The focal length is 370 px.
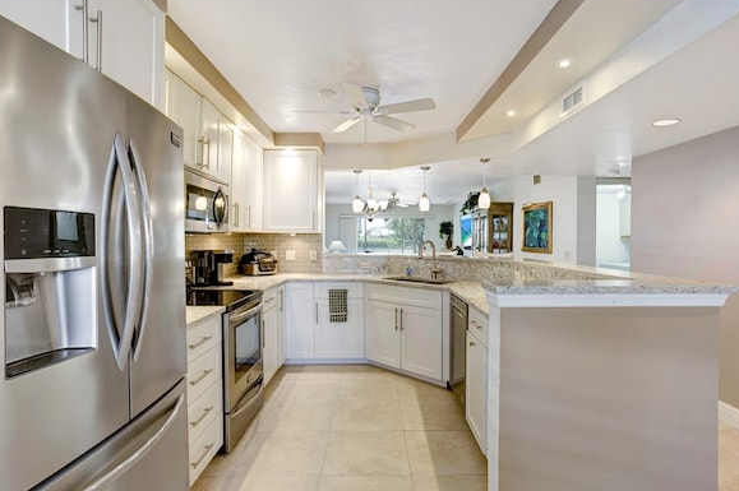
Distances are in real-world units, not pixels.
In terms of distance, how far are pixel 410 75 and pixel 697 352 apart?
2250mm

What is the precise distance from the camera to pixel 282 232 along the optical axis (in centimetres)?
410

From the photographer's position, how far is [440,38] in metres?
2.08

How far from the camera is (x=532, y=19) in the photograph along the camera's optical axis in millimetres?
1859

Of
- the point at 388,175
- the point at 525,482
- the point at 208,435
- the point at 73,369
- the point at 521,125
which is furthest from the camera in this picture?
the point at 388,175

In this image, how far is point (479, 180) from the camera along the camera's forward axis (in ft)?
19.9

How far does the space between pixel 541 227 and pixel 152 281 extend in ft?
17.1

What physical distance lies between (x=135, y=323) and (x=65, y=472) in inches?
15.5

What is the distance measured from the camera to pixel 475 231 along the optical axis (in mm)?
7374

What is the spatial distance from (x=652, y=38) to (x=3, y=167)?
238cm

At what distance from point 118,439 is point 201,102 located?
220cm

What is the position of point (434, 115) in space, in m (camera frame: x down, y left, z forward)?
(-1.22, -0.61, 3.40)

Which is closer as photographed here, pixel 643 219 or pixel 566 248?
pixel 643 219

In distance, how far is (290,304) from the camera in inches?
151

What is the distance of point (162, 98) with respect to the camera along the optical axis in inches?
64.9

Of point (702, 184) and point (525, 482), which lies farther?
point (702, 184)

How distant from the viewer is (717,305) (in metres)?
1.57

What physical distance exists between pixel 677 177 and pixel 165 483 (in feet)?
13.6

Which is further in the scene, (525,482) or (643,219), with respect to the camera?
(643,219)

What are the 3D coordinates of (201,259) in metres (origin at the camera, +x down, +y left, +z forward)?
(0.12, 1.43, 3.14)

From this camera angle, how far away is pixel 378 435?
2505 mm

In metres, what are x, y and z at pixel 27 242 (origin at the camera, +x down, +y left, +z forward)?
(-0.01, 0.76, 0.83)

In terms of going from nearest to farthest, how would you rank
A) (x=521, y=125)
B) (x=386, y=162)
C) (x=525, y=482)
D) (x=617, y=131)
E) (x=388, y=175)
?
(x=525, y=482) → (x=617, y=131) → (x=521, y=125) → (x=386, y=162) → (x=388, y=175)
